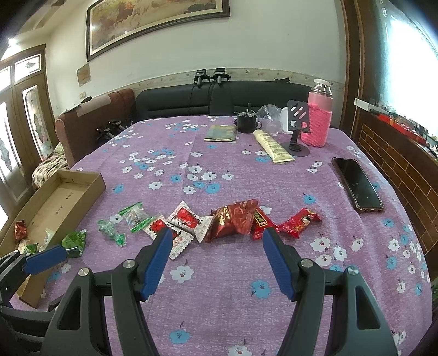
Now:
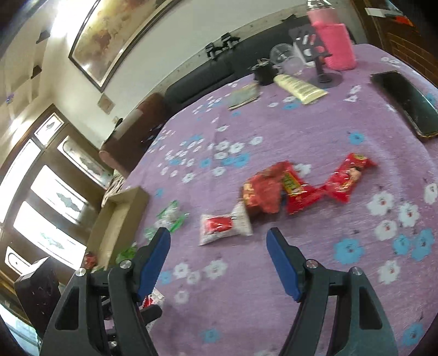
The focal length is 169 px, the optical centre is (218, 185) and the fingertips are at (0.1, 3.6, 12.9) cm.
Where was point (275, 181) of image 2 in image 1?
[248, 212]
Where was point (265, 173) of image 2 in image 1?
[242, 204]
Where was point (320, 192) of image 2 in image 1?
[278, 228]
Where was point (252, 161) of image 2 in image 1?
[223, 192]
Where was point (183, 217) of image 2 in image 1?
[148, 220]
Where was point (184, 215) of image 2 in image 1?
[150, 218]
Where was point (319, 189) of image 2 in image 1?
[278, 226]
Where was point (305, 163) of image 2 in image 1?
[267, 206]
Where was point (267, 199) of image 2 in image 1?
[241, 223]
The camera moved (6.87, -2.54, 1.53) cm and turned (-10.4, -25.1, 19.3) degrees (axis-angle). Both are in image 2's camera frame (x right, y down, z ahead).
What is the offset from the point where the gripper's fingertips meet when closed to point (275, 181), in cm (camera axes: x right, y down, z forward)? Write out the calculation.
In image 1: (248, 212)
Lens distortion: small
With the camera's turn undone = (248, 212) rotated by (10.4, 25.1, -19.3) degrees = (339, 156)
Shift in x = 339 - 275 = 64 px
Pixels from centre = 339 - 218 = 121 px
Depth = (focal length * move right - pixels from centre * move ahead) / shift = (169 * 6.87 - 121 * 1.53) / 64 = (1161.03 - 185.13) / 64 = 975.9 / 64 = 15.2 cm
Right of the camera ≈ 5.3 cm
Down from the camera ≈ -0.4 cm
Offset = (right, down, depth) - fingertips = (5.3, -0.4, 15.2) - (0.1, 3.6, 12.9) = (5.2, -4.0, 2.3) cm
Between the fingers? no
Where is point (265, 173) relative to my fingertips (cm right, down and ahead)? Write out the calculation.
In image 1: (242, 204)
Lens distortion: small
With the camera's turn undone = (242, 204) rotated by (10.4, 25.1, -19.3) degrees = (328, 149)
Shift in x = 328 - 265 = 63 px
Pixels from centre = 328 - 218 = 110 px
Depth = (focal length * move right - pixels from centre * move ahead) / shift = (169 * 6.87 - 110 * 1.53) / 63 = (1161.03 - 168.3) / 63 = 992.73 / 63 = 15.8 cm
Right of the camera = (x - centre x) * depth / focal length = (265 - 218) * 15.8 / 169 = 4.4 cm
Down from the camera = (y - centre y) * depth / focal length = (173 - 185) * 15.8 / 169 = -1.1 cm
Offset = (right, down, depth) - fingertips = (4.4, -1.1, 15.8) - (0.1, 3.6, 12.9) = (4.3, -4.7, 2.9) cm
Between the fingers? no
